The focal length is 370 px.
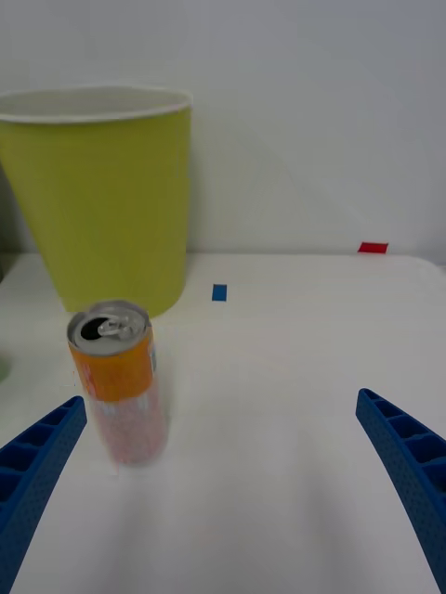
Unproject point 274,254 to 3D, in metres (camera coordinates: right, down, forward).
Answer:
(0.082, -0.067, 0.567)

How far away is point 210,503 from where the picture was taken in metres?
0.271

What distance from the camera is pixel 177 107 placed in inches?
12.49

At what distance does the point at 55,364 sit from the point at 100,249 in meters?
0.131

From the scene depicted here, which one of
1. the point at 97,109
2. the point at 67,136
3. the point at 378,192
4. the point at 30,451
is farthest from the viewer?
the point at 378,192

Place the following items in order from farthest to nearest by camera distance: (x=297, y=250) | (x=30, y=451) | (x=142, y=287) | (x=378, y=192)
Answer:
(x=297, y=250) → (x=378, y=192) → (x=142, y=287) → (x=30, y=451)

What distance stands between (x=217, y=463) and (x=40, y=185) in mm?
280

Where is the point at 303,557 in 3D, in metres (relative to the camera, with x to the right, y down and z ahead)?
(0.055, 0.176, 0.244)

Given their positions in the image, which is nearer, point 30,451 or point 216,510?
point 30,451

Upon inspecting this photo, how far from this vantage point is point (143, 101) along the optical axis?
1.411 feet

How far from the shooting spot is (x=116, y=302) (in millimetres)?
249

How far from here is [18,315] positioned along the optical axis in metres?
0.442

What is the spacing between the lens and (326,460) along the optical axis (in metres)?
0.300

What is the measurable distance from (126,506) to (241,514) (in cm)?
8.5

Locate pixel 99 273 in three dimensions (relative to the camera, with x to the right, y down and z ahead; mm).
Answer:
(-126, -25, 377)

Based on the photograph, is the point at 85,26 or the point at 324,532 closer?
the point at 324,532

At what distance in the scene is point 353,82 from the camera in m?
0.436

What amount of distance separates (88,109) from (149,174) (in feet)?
0.593

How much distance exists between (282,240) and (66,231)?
329 mm

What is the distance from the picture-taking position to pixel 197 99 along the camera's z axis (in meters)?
0.443

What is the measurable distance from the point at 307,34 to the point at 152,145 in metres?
0.244

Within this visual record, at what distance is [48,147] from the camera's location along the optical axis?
28.6 cm

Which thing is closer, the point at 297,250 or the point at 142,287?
the point at 142,287
